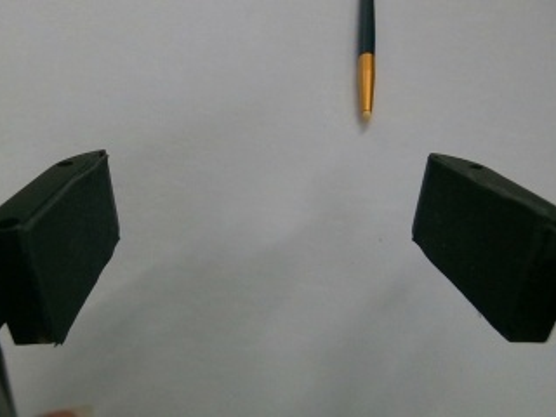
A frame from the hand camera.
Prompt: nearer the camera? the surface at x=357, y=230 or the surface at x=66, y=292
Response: the surface at x=66, y=292

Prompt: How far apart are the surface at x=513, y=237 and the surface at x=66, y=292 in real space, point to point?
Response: roughly 88mm

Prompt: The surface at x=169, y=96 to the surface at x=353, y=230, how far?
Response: roughly 96mm

